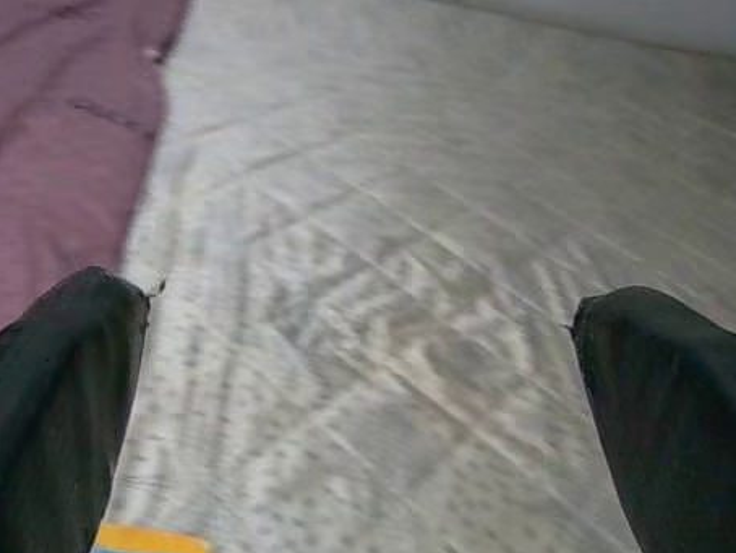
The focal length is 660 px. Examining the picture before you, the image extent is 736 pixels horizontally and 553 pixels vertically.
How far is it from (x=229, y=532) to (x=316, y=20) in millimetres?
911

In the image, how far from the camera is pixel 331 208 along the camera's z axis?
0.731m

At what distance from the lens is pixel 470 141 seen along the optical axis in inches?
36.43

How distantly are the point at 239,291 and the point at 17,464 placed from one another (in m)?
0.550

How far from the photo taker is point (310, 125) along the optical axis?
85.3 cm

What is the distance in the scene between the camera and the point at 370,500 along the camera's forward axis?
48.0 cm

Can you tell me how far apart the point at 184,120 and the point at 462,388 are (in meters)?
0.466

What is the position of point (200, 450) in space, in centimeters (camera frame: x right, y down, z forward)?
(-12.2, 12.6, 47.2)

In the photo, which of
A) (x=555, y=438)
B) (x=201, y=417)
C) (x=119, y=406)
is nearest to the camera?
(x=119, y=406)

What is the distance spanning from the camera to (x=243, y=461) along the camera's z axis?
47.5cm

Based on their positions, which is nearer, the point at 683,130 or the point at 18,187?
the point at 18,187

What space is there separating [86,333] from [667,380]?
0.224 ft

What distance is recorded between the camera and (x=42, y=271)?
19.95 inches

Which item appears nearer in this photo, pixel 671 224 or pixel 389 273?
pixel 389 273

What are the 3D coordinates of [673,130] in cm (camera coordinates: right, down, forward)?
(49.9, -24.0, 114.0)

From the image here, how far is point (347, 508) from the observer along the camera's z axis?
18.54 inches

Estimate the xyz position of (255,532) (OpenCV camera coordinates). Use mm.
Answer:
(-76, 172, 439)

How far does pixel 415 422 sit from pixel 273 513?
0.477ft

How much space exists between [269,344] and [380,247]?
0.190 meters

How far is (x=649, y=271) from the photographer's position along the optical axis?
0.798 m

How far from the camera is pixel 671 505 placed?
8.2 cm

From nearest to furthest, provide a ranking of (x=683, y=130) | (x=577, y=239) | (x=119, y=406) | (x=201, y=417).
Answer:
(x=119, y=406) → (x=201, y=417) → (x=577, y=239) → (x=683, y=130)

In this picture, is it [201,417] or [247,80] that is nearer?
[201,417]
